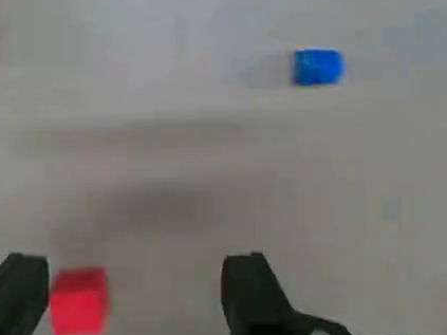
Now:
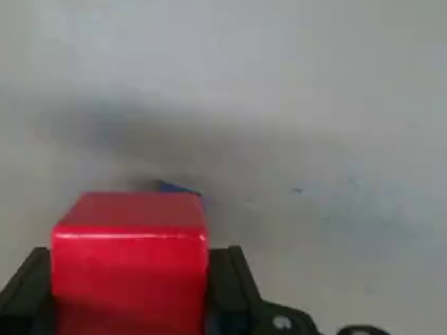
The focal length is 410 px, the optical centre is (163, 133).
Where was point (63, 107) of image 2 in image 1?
[213, 18]
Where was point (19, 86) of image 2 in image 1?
[179, 12]
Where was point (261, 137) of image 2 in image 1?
[354, 1]
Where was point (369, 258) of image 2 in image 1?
out of view
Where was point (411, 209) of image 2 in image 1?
out of view
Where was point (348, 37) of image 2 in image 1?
out of view
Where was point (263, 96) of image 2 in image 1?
out of view
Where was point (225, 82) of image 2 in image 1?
out of view
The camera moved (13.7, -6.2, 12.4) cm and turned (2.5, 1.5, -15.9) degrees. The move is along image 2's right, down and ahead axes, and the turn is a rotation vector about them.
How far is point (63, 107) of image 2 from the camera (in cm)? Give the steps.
In image 1: (213, 18)
Lens distortion: small
With the camera's turn undone = (213, 18) rotated by (-2.5, -1.5, 15.9) degrees = (229, 54)
Shift in x = 229 − 63 = 166 px
Pixels from centre = 229 − 163 = 66 px
Depth = (focal length × move right − pixels from centre × move ahead) ÷ shift = (410 × 13.7 − 66 × 12.4) ÷ 166 = (5617 − 818.4) ÷ 166 = 4798.6 ÷ 166 = 28.9 cm
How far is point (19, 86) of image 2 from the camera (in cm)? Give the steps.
In image 1: (179, 12)
Lens distortion: small
With the camera's turn undone = (179, 12) rotated by (-2.5, -1.5, 15.9) degrees = (198, 39)
Shift in x = 198 − 19 = 179 px
Pixels from centre = 198 − 163 = 35 px
Depth = (focal length × move right − pixels from centre × move ahead) ÷ shift = (410 × 13.7 − 35 × 12.4) ÷ 179 = (5617 − 434) ÷ 179 = 5183 ÷ 179 = 29.0 cm
